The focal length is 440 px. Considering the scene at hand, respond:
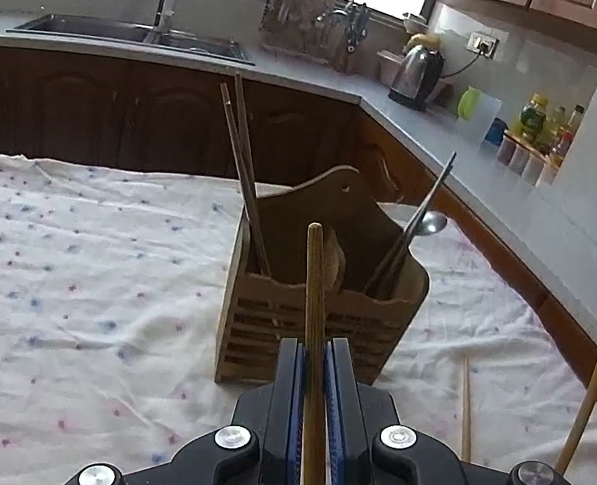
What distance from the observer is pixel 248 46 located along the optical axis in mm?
1610

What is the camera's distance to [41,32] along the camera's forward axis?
3.501ft

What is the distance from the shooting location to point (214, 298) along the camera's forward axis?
1.457 ft

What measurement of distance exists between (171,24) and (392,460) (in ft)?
6.02

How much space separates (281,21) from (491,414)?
151.4 centimetres

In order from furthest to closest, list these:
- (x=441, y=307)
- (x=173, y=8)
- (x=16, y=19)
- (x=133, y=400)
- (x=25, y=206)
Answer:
(x=173, y=8)
(x=16, y=19)
(x=441, y=307)
(x=25, y=206)
(x=133, y=400)

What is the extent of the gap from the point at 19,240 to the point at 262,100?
1002mm

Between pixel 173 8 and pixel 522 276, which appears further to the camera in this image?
pixel 173 8

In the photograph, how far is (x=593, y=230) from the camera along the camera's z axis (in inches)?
34.41

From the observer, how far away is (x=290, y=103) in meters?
1.33

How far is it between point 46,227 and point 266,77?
0.96m

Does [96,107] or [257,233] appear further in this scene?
[96,107]

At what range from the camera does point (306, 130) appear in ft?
4.57

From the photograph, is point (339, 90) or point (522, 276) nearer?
point (522, 276)

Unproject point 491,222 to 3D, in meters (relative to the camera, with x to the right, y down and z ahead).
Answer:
(0.368, -0.039, 0.790)

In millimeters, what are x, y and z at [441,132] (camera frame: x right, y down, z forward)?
(434, -335, 1266)

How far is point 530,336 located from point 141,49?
117.5 cm

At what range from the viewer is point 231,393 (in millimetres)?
353

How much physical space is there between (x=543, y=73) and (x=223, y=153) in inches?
44.66

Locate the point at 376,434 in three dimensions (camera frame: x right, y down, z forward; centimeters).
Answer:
(1.6, 3.9, 8.3)

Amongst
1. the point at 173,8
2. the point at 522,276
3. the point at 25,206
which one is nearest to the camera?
the point at 25,206

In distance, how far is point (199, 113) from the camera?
1275 millimetres

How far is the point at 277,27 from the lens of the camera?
1.52 m
